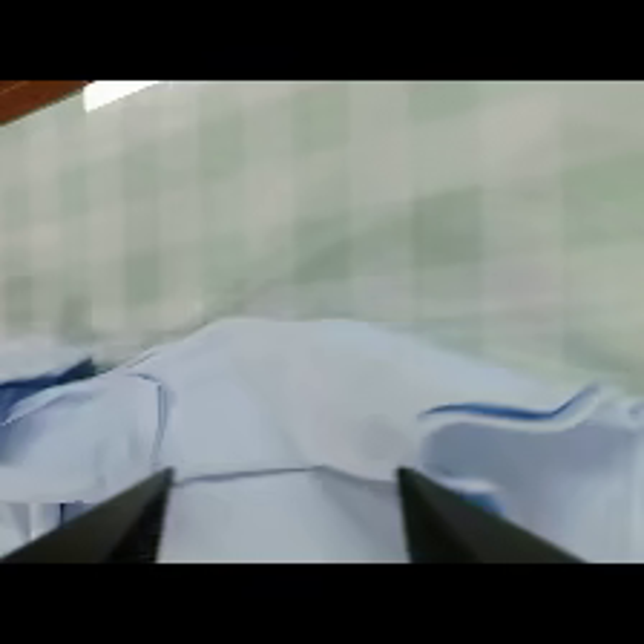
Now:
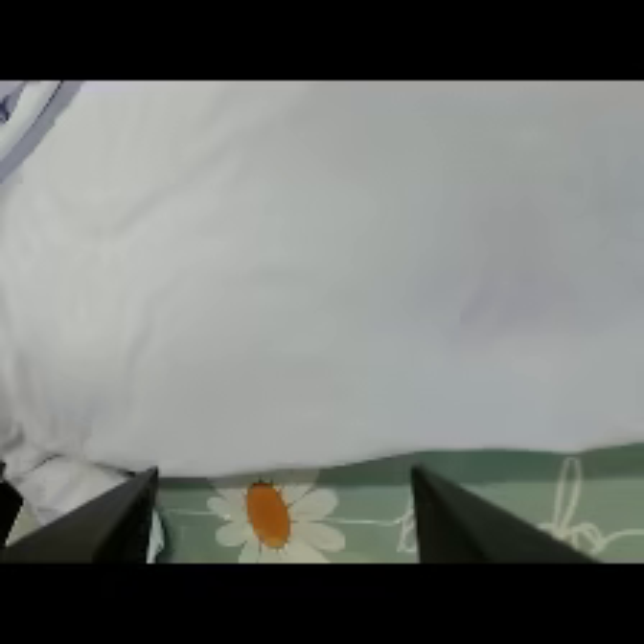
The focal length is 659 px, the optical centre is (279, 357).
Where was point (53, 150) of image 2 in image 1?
[129, 386]
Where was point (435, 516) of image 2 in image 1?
on the gripper
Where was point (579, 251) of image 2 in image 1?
out of view
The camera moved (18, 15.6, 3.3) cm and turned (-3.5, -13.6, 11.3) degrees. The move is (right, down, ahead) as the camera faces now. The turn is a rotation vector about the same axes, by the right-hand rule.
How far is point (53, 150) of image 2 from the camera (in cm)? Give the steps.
Same point in image 1: (129, 386)
Lens distortion: small
With the camera's turn undone = (129, 386) rotated by (3.5, 13.6, -11.3) degrees = (292, 358)
Parallax in x = 292 − 53 = 239 px
Pixels from centre = 292 − 279 = 13 px
Depth = (focal length × move right − pixels from centre × move ahead) ÷ parallax = (659 × 18 − 13 × 3.3) ÷ 239 = (11862 − 42.9) ÷ 239 = 11819.1 ÷ 239 = 49.5 cm
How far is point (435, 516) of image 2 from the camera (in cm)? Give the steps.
Same point in image 1: it moves with the camera, so can't triangulate
Estimated depth ≈ 17.5 cm
